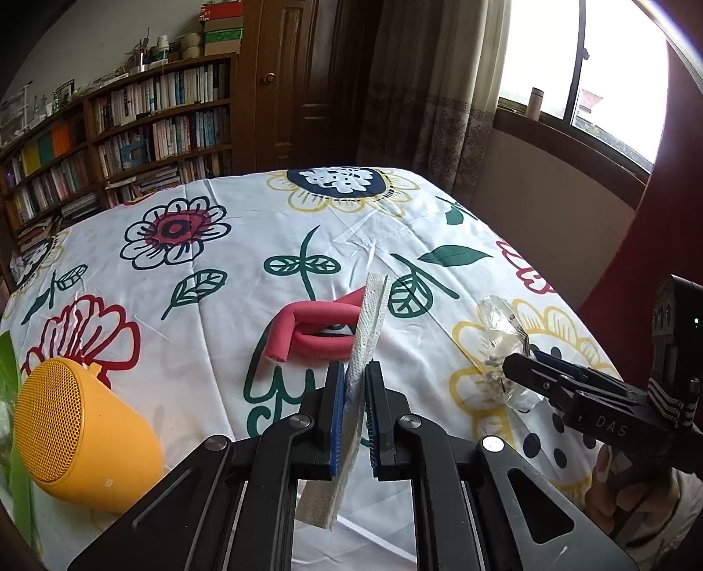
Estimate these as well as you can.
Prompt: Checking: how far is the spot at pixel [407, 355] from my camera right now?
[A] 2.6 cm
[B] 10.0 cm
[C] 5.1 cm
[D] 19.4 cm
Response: D

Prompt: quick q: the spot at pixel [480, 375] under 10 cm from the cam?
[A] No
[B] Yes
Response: A

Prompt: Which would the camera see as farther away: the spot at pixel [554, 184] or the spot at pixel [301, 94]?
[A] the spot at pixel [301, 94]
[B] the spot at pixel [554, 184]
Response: A

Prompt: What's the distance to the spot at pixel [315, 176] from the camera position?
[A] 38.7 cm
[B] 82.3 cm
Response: A

